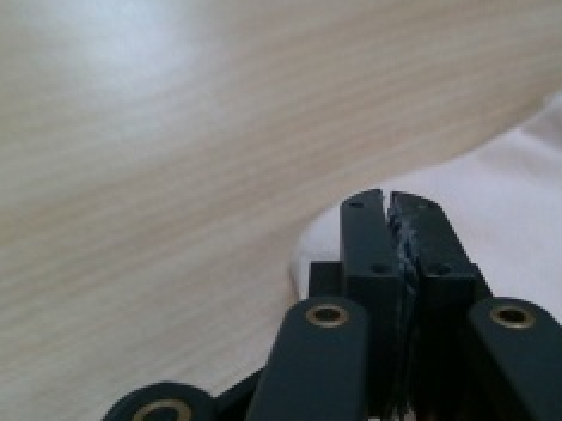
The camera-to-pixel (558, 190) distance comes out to 17.3 cm.
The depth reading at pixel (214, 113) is 18.5 cm.
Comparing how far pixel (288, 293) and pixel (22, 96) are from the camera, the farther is pixel (22, 96).
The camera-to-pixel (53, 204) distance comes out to 15.8 cm.
